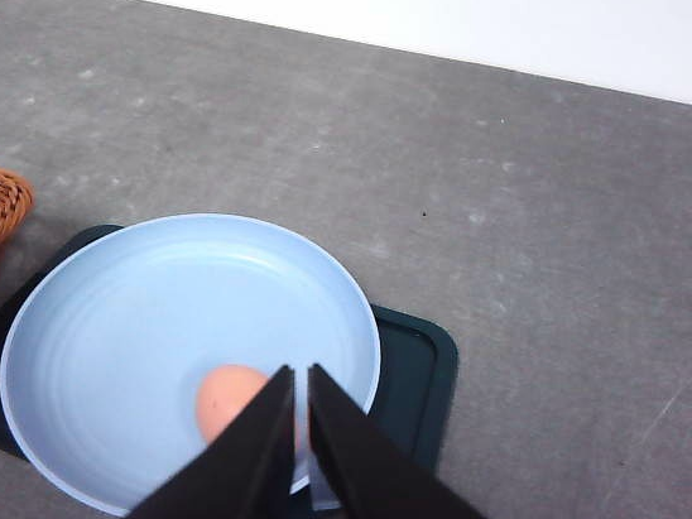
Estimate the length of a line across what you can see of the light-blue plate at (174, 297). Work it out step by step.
True size ≈ 19.8 cm
Edge pixels: (7, 421), (348, 274)
Size in the image = √((348 − 7)² + (421 − 274)²) = 371 px
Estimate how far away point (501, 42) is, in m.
0.638
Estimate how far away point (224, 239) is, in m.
0.383
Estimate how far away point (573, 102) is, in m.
0.603
